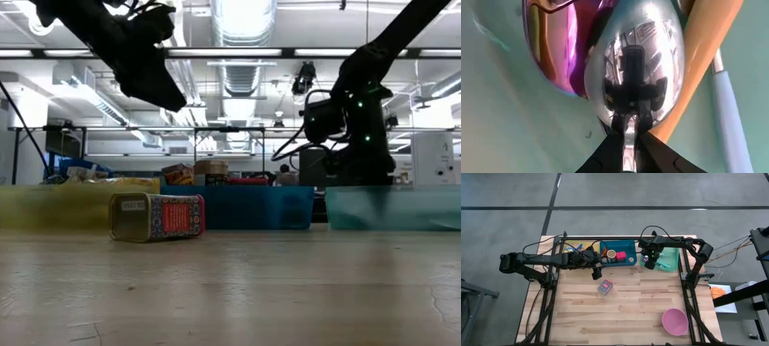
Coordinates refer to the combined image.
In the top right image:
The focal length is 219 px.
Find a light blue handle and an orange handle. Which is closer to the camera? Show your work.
Light blue handle: pixel (728, 129), depth ≈ 12.5 cm
Orange handle: pixel (705, 32), depth ≈ 9.2 cm
Compare the depths: 9.2 < 12.5
Closer: orange handle
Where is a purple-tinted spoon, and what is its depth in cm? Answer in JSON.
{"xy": [555, 37], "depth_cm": 8.3}
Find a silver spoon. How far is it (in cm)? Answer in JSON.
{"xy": [632, 58], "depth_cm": 8.2}
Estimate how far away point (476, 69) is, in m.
0.105
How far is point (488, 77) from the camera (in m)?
0.107
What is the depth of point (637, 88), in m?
0.085
